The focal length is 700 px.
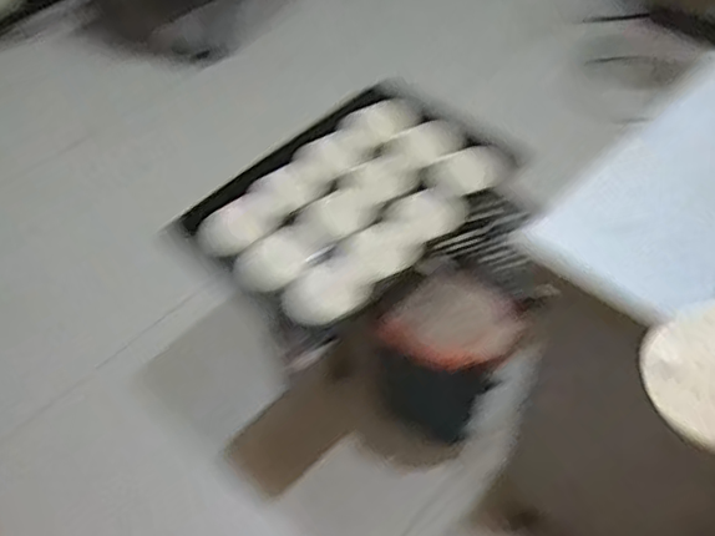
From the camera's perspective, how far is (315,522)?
4.501ft

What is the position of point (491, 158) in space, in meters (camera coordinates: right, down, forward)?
(0.252, -0.205, 1.311)

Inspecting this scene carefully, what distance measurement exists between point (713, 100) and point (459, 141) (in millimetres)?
532

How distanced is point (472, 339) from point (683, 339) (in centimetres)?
75.5

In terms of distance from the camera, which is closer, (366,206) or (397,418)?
(366,206)

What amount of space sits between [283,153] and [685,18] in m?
1.14

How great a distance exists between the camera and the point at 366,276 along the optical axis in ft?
3.87

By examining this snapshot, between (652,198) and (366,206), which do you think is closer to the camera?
(652,198)

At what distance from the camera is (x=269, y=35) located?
7.474ft

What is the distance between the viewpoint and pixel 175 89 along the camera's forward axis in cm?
207.2

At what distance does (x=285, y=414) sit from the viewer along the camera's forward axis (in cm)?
141.3

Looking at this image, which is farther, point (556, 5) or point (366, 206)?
point (556, 5)

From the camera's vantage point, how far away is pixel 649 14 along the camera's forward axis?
1839 mm

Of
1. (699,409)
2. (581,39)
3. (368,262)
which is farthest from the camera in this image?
(581,39)

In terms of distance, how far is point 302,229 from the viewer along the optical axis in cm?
126.9

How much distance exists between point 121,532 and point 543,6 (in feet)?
5.91

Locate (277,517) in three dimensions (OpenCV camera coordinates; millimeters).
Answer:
(-157, 489, 1363)

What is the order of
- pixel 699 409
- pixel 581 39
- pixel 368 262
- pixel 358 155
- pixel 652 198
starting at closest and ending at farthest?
pixel 699 409
pixel 652 198
pixel 368 262
pixel 358 155
pixel 581 39

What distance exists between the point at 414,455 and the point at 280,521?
11.56 inches

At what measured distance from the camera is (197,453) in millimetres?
1359

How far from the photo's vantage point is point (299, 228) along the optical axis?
1.27 meters

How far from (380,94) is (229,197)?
35.3cm

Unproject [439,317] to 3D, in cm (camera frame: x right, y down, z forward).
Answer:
(14.3, 8.6, 121.6)
